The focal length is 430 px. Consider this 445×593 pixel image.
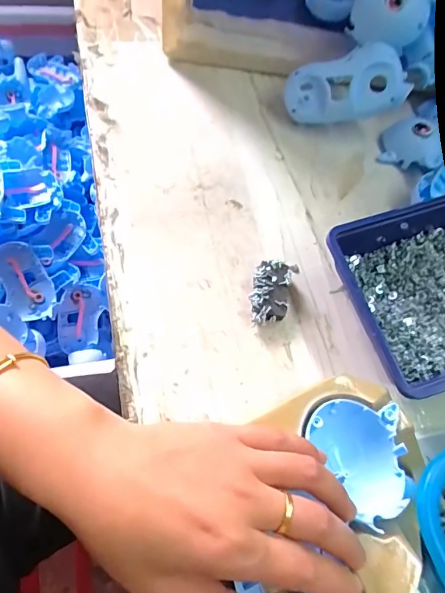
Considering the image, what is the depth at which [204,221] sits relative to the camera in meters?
0.391

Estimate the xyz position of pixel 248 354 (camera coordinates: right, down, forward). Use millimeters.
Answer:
(21, 47, 343)

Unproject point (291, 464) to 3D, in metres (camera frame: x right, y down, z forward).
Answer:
(0.035, 0.085, 0.216)

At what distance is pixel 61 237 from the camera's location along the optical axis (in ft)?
2.335

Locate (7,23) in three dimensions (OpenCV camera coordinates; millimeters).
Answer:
(-462, -589, 919)

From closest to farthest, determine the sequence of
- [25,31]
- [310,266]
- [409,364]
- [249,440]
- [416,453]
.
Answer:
[249,440] → [416,453] → [409,364] → [310,266] → [25,31]

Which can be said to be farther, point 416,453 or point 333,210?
point 333,210

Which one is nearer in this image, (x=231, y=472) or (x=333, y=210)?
(x=231, y=472)

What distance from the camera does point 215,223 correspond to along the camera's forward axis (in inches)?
15.47

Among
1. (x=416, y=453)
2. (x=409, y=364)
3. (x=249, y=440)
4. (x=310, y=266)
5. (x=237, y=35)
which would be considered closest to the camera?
(x=249, y=440)

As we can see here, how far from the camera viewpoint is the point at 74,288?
27.54 inches

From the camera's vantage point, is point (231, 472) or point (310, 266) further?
point (310, 266)

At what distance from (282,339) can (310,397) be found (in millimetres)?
79

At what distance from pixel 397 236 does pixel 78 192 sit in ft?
2.052

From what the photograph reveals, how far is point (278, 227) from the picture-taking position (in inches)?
15.71

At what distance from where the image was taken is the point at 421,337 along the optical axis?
13.30 inches

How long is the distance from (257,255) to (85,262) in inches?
17.32

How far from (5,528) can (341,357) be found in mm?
332

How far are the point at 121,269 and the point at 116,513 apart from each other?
0.210 metres

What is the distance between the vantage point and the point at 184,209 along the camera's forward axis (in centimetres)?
39.2

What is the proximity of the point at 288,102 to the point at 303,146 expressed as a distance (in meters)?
0.048

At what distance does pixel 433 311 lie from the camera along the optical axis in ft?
1.155

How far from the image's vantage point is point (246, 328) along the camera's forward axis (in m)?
0.351
